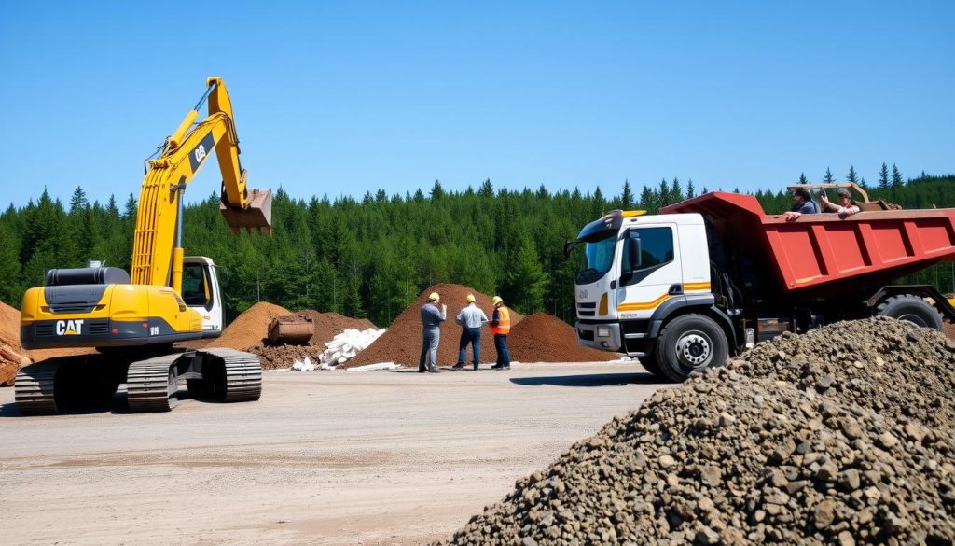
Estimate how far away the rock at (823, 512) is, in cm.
336.9
